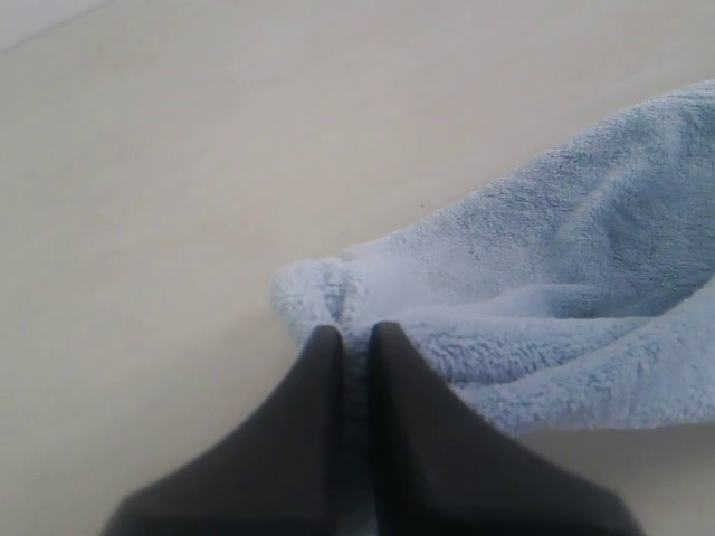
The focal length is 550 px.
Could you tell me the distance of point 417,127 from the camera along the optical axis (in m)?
0.41

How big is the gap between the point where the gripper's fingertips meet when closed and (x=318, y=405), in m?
0.04

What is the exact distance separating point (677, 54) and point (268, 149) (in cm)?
30.4

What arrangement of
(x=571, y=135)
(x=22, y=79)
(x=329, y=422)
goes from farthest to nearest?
(x=22, y=79), (x=571, y=135), (x=329, y=422)

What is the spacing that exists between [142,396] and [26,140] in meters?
0.29

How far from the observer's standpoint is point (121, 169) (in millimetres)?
462

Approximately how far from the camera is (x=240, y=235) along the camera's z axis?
0.41 metres

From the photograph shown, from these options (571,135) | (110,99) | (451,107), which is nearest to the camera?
(571,135)

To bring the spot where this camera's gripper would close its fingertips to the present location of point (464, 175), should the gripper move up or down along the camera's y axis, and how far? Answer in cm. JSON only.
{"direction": "up", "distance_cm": 7.9}

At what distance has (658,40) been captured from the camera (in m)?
0.40

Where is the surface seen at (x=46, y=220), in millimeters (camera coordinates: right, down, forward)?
(-253, -19, 455)

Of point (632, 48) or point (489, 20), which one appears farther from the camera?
point (489, 20)

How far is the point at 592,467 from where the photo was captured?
288 mm

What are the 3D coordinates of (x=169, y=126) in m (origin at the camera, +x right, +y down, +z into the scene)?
(-0.158, -0.099, 0.470)

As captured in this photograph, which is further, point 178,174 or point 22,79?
point 22,79

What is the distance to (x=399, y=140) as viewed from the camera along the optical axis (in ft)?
1.35

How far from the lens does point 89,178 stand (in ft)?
1.52

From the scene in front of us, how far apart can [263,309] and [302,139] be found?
14.2 cm

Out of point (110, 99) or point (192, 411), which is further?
point (110, 99)

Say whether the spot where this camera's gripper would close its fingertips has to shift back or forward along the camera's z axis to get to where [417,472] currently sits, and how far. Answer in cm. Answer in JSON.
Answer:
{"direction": "back", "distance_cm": 5.6}

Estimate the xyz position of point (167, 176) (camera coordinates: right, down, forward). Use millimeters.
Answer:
(-152, -54, 446)

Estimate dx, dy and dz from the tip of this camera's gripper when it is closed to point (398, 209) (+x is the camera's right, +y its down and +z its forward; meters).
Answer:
(0.029, -0.056, 0.266)

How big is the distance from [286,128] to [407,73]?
0.11 metres

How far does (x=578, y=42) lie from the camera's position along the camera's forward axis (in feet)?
1.36

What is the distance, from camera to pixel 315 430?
0.07 meters

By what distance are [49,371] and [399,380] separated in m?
0.38

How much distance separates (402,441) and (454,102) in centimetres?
37.4
